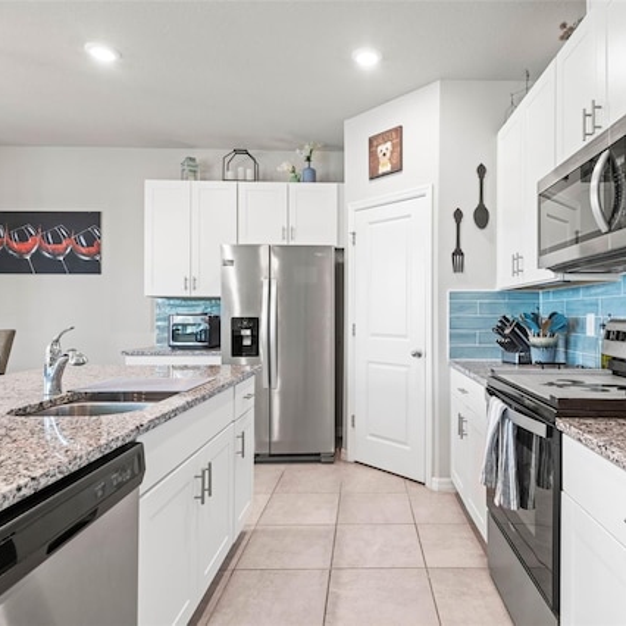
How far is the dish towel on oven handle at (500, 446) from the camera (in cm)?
171.5
